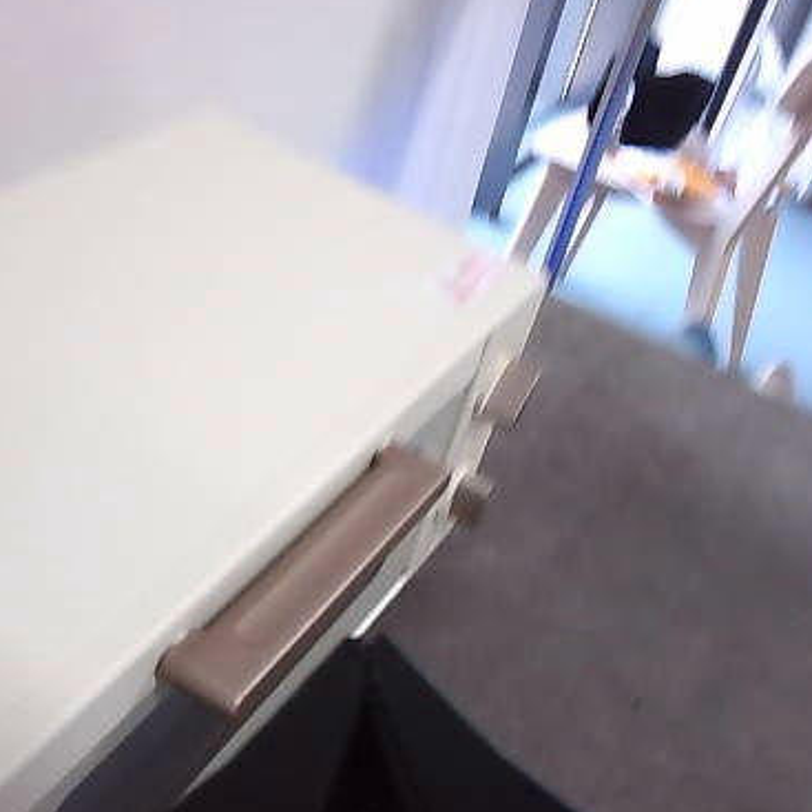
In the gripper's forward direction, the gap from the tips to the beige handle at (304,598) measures 17.3 centimeters.
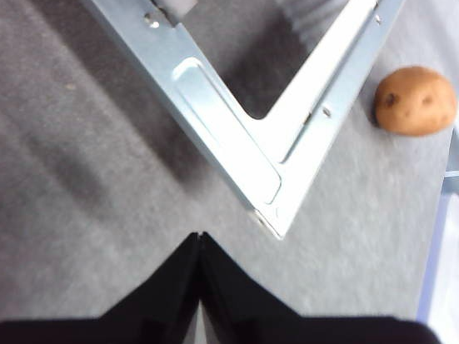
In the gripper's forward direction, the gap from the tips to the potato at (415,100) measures 21.7 centimeters.
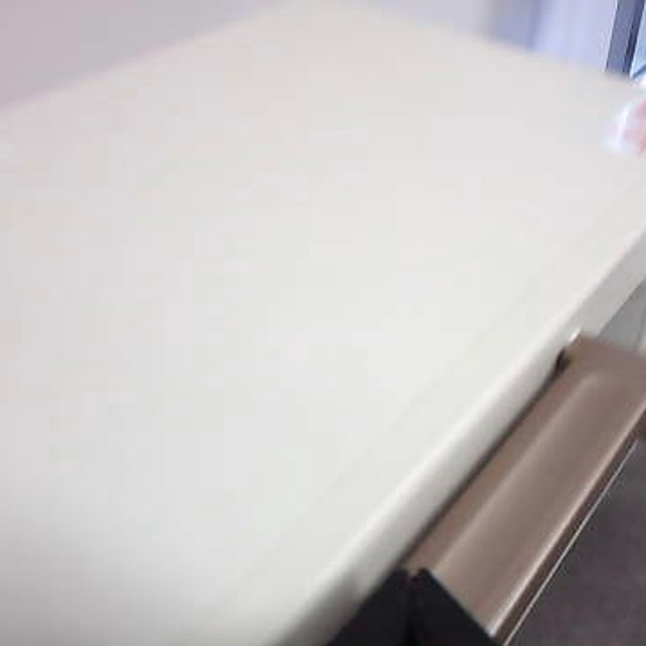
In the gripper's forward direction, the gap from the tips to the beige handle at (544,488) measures 5.9 centimeters.
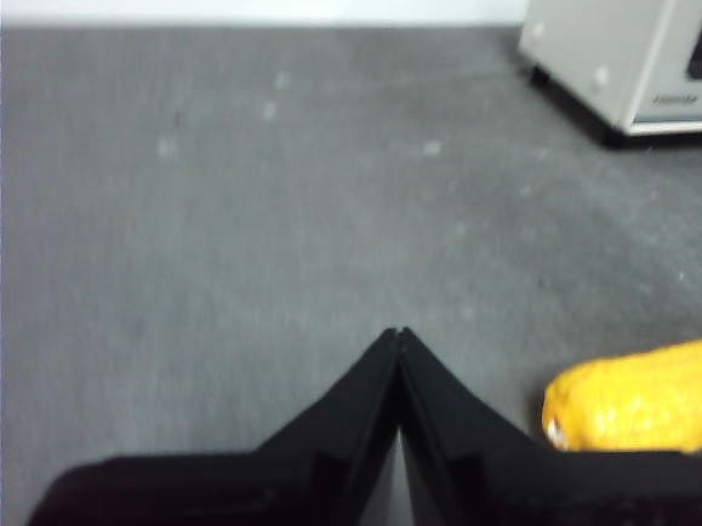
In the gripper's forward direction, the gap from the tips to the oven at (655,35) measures 32.1 centimeters.
